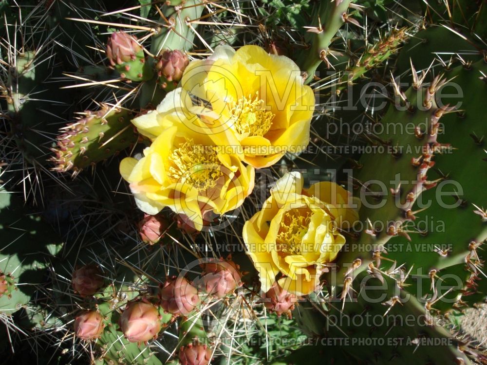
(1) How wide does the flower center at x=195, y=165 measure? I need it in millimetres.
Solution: 31 mm.
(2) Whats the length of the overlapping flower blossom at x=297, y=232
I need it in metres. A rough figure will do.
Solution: 0.07 m.
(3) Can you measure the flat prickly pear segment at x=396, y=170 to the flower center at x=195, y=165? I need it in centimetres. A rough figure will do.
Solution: 11 cm.
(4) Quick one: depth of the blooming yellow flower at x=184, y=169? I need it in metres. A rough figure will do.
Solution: 0.35 m.
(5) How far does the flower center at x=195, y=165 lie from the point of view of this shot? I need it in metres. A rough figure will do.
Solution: 0.35 m.
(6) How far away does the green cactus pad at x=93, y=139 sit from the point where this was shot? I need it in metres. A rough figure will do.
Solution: 0.38 m.
